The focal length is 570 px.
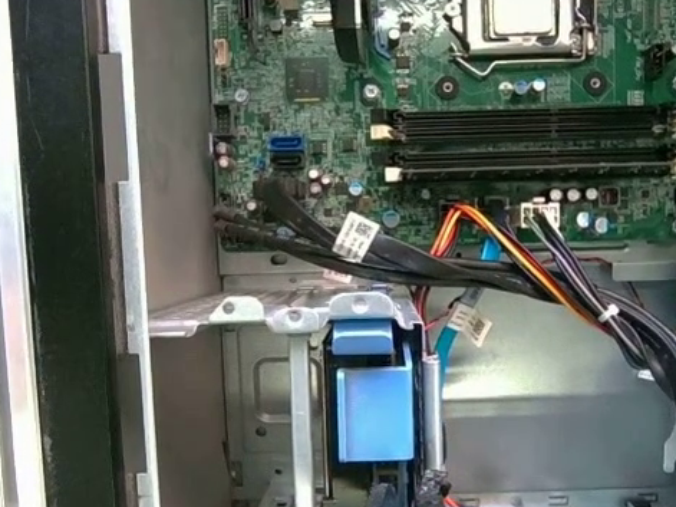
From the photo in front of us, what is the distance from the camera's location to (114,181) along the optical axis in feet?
0.484

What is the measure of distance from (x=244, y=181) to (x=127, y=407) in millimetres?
168

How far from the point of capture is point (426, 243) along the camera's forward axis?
293 mm

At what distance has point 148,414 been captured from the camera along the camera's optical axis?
0.493ft

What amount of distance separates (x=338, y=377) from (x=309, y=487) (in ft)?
0.113

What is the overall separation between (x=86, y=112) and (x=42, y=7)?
0.088 feet

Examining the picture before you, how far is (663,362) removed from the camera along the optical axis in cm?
22.4

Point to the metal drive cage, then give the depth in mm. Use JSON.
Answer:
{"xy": [270, 318], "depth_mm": 157}

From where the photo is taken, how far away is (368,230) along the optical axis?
22.2 cm

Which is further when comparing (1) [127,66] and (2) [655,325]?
(2) [655,325]

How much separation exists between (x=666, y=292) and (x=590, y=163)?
0.277 ft

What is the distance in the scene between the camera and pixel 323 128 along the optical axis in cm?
29.6

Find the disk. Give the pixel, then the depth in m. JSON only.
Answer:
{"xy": [375, 417], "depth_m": 0.156}

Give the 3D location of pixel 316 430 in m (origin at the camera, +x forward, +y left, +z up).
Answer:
(0.164, 0.006, -0.052)

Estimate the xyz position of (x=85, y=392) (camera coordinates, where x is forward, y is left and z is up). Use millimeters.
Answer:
(144, 63, -35)

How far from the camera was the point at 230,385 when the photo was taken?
0.315 m

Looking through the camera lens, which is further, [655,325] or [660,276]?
[660,276]

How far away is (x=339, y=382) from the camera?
6.16 inches

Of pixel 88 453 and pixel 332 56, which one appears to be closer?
pixel 88 453
